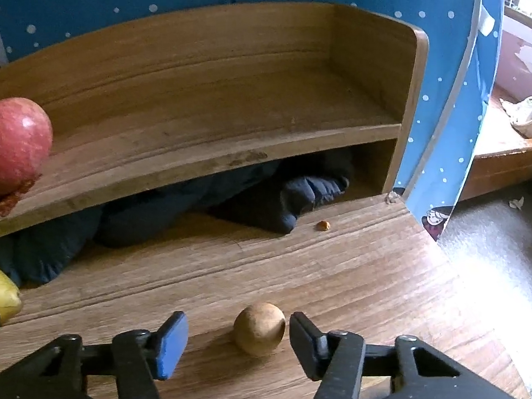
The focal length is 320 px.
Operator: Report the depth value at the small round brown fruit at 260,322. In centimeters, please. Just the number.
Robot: 15.7
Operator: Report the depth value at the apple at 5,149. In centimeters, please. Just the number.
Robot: 13.9
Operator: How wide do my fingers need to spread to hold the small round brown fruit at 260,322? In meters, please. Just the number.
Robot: 0.026
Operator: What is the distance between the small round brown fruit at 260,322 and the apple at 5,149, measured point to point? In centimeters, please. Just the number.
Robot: 17.0
